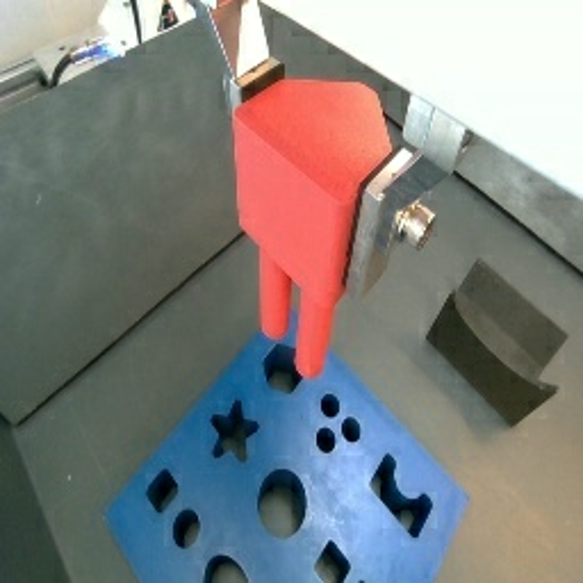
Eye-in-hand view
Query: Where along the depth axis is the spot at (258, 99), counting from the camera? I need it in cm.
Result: about 13.7 cm
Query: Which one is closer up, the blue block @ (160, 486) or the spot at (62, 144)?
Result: the blue block @ (160, 486)
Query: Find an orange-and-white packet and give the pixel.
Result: can't see any orange-and-white packet
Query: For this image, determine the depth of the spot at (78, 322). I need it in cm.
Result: about 42.4 cm
